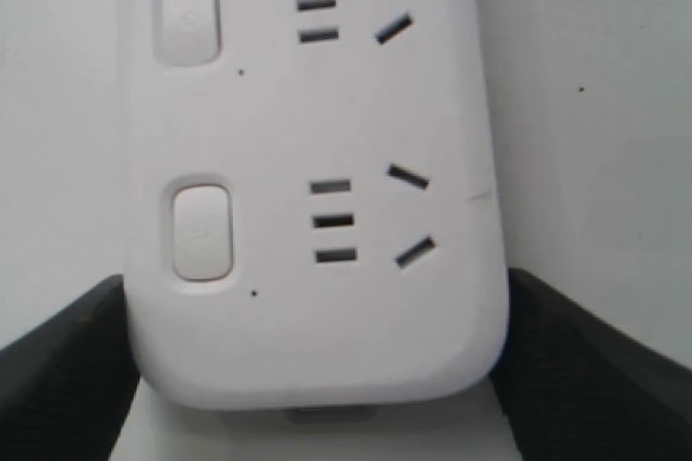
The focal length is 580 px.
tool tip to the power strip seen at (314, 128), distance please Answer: 4.5cm
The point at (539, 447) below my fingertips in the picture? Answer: yes
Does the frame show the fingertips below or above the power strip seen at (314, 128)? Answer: below
